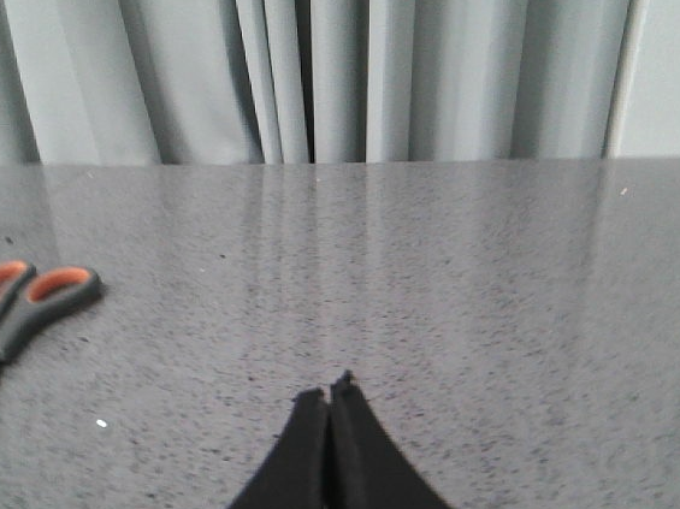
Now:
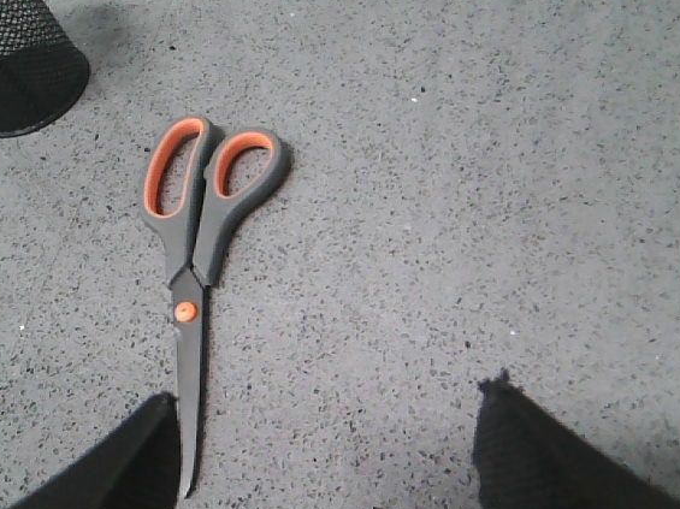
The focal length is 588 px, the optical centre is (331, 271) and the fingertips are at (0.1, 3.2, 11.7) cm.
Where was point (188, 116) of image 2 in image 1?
[12, 261]
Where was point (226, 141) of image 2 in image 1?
[45, 273]
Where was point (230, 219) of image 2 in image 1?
[35, 317]
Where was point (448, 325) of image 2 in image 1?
[234, 369]
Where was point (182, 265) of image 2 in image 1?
out of view
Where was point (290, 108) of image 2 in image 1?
[109, 267]
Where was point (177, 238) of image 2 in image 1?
out of view
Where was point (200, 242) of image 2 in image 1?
[1, 331]
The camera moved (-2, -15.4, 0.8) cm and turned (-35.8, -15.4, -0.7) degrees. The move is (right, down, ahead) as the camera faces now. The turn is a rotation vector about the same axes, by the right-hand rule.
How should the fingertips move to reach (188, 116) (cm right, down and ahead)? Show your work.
Same point in image 1: (12, 261)
Lens distortion: small
Without the rotation = (12, 261) rotated by (35.8, 15.4, 0.7) degrees = (153, -147)
Disparity in y = -147 - 116 = -263 px
Pixels from centre = -147 - 271 = -418 px
Depth = (focal length · move down - pixels from centre · move ahead) / disparity = (588 · (-15.4) - (-418) · 0.8) / (-263) = (-9055.2 - (-334.4)) / (-263) = -8720.8 / (-263) = 33.2 cm
Right of the camera = (x - centre x) · depth / focal length = (188 - 331) · 33.2 / 588 = -8.1 cm
Down from the camera = (y - centre y) · depth / focal length = (116 - 271) · 33.2 / 588 = -8.8 cm
Offset = (right, down, depth) - fingertips = (-8.1, -8.8, 33.2) - (0.1, 3.2, 11.7) = (-8.2, -12.0, 21.5) cm
Would the fingertips close on that exact spot? no
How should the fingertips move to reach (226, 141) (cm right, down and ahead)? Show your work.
Same point in image 1: (45, 273)
Lens distortion: small
Without the rotation = (45, 273) rotated by (35.8, 15.4, 0.7) degrees = (189, -134)
Disparity in y = -134 - 141 = -275 px
Pixels from centre = -134 - 271 = -405 px
Depth = (focal length · move down - pixels from centre · move ahead) / disparity = (588 · (-15.4) - (-405) · 0.8) / (-275) = (-9055.2 - (-324)) / (-275) = -8731.2 / (-275) = 31.7 cm
Right of the camera = (x - centre x) · depth / focal length = (226 - 331) · 31.7 / 588 = -5.7 cm
Down from the camera = (y - centre y) · depth / focal length = (141 - 271) · 31.7 / 588 = -7.0 cm
Offset = (right, down, depth) - fingertips = (-5.7, -7.0, 31.7) - (0.1, 3.2, 11.7) = (-5.8, -10.2, 20.0) cm
Would the fingertips close on that exact spot? no
